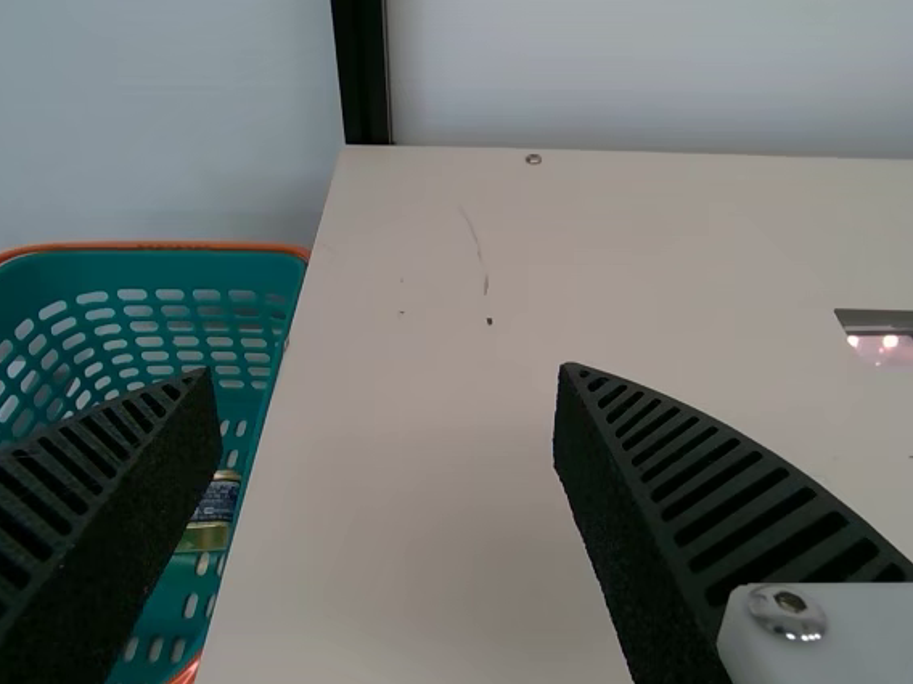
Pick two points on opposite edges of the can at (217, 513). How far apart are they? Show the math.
Real size ≈ 7.1 cm
Edges: (200, 549), (237, 473)
Apparent size = sqrt((237 - 200)^2 + (549 - 473)^2) = 85 px
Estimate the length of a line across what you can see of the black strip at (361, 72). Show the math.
Real size ≈ 4.0 cm
Edges: (338, 73), (386, 71)
Apparent size = sqrt((386 - 338)^2 + (73 - 71)^2) = 48 px
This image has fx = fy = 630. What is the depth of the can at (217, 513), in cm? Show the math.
Depth = focal length * real size / apparent size = 630 * 7.1 / 85 = 52.6 cm
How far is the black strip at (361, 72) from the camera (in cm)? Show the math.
Depth = focal length * real size / apparent size = 630 * 4.0 / 48 = 52.5 cm
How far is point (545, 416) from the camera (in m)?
0.358
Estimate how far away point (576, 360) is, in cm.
38.6
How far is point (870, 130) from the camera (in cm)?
57.9
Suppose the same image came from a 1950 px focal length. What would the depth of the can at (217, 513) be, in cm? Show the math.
Depth = focal length * real size / apparent size = 1950 * 7.1 / 85 = 162.9 cm
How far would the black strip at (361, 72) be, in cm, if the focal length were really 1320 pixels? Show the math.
Depth = focal length * real size / apparent size = 1320 * 4.0 / 48 = 110.0 cm
